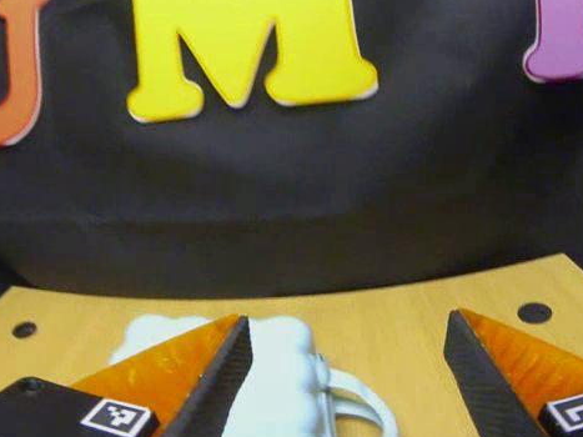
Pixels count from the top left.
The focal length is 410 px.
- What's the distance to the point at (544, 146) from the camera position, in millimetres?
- Roughly 477 mm.
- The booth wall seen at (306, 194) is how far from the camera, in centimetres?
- Roughly 52.4 cm.
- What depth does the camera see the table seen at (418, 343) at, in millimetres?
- Roughly 537 mm.
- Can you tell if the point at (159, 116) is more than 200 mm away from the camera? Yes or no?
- Yes.
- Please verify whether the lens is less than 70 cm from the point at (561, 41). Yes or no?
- Yes.
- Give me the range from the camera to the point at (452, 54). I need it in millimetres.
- Roughly 424 mm.
